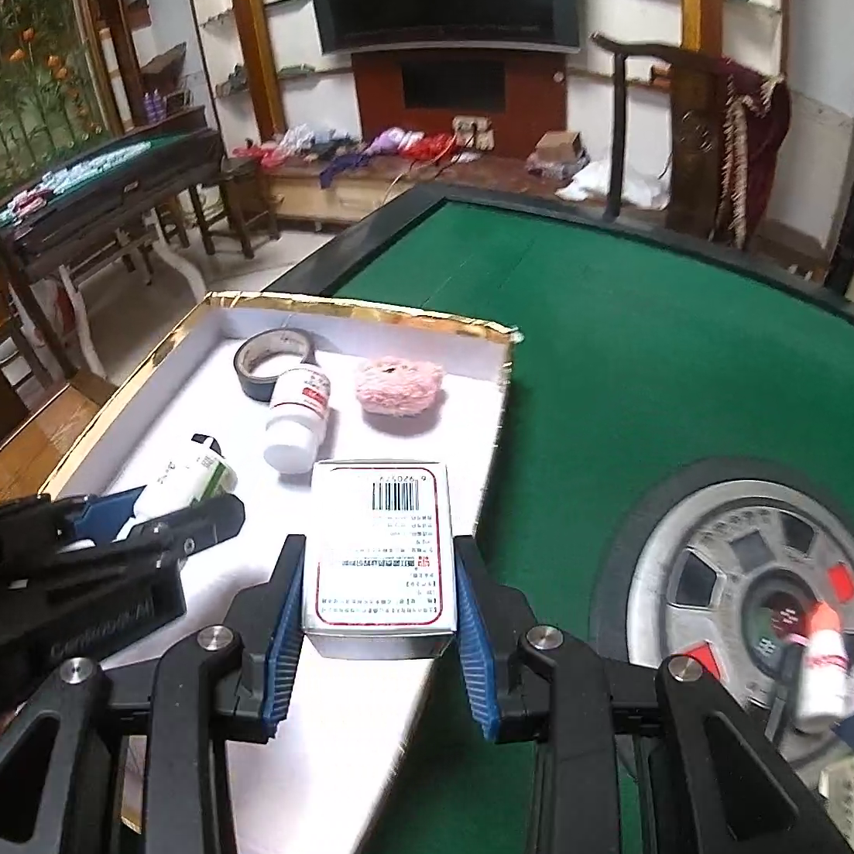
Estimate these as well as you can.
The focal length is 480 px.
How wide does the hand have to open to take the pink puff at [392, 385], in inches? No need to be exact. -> I'd estimate 2in.
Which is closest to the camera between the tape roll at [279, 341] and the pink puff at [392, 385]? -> Should be the pink puff.
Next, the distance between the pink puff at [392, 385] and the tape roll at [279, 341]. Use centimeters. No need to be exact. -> Around 11cm.
